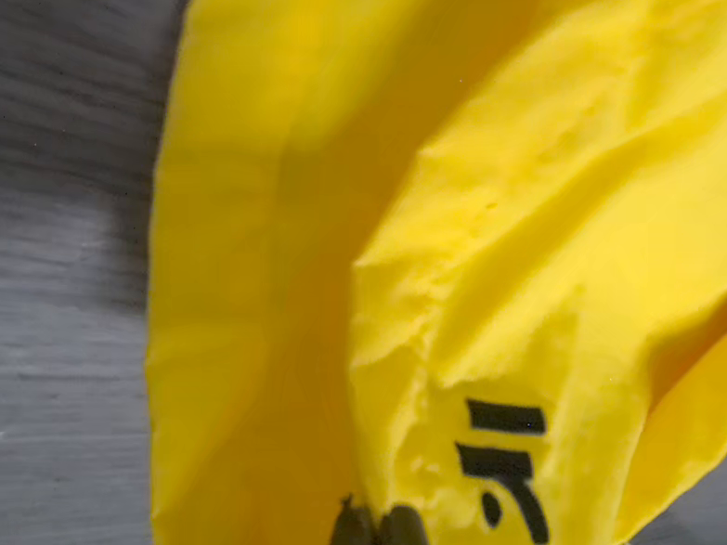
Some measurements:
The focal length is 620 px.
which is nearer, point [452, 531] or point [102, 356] Point [102, 356]
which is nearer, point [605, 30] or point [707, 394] Point [605, 30]
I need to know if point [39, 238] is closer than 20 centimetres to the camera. Yes
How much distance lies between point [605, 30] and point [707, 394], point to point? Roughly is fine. Approximately 16 centimetres
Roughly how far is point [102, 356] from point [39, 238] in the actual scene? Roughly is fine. Approximately 3 centimetres
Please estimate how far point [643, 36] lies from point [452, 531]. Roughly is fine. Approximately 11 centimetres
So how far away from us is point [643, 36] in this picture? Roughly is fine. Approximately 12 centimetres
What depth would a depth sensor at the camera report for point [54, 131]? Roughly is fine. Approximately 10 centimetres
